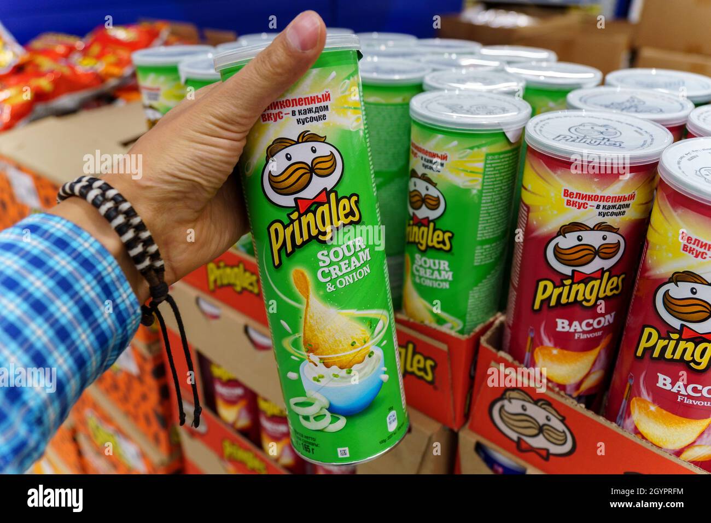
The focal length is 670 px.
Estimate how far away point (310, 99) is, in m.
0.360
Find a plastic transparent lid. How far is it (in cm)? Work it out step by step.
Pixel: (258, 47)
Edges: (215, 58), (357, 40)
Size in pixels = √((357 − 215)² + (58 − 40)²) = 143 px
Physical size ≈ 7.9 cm
Distance = focal length × physical size ÷ size in pixels = 670 × 7.9 ÷ 143 = 37.0 cm
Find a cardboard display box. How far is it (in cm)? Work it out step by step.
Pixel: (573, 418)
Edges: (475, 390), (701, 473)
Size in pixels = √((701 − 475)² + (473 − 390)²) = 241 px
Physical size ≈ 15.3 cm
Distance = focal length × physical size ÷ size in pixels = 670 × 15.3 ÷ 241 = 42.5 cm
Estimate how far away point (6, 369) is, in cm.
34.4
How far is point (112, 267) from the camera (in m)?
0.391
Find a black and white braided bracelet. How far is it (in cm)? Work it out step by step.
Pixel: (142, 263)
Edges: (95, 178), (198, 425)
Size in pixels = √((198 − 95)² + (425 − 178)²) = 268 px
Physical size ≈ 15.9 cm
Distance = focal length × physical size ÷ size in pixels = 670 × 15.9 ÷ 268 = 39.8 cm
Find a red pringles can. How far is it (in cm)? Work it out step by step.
Pixel: (578, 240)
Edges: (557, 383), (602, 112)
Size in pixels = √((602 − 557)² + (383 − 112)²) = 275 px
Physical size ≈ 16.1 cm
Distance = focal length × physical size ÷ size in pixels = 670 × 16.1 ÷ 275 = 39.2 cm
